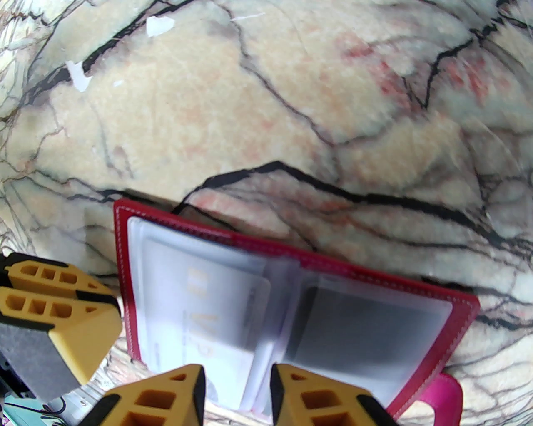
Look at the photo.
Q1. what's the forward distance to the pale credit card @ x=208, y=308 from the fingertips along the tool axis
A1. Roughly 0.7 in

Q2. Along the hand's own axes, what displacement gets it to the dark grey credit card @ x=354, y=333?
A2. Right 1.5 in, up 0.2 in, forward 0.0 in

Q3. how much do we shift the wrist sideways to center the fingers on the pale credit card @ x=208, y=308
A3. Left 0.6 in

